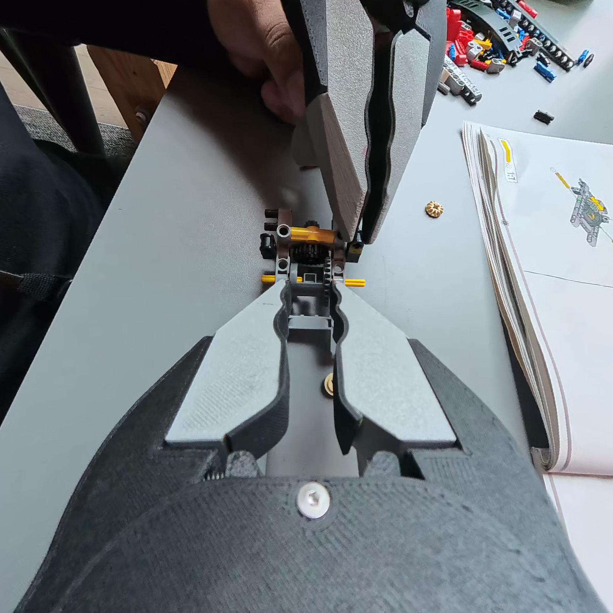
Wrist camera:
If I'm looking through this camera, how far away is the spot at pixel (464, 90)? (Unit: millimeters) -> About 250 millimeters from the camera.
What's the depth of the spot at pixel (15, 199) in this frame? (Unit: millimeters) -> The depth is 173 millimeters.
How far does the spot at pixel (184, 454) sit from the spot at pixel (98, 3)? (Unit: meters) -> Around 0.323 meters.
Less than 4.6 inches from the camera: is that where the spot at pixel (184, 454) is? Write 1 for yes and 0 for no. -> 1
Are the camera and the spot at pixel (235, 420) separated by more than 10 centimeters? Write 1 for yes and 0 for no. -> 0
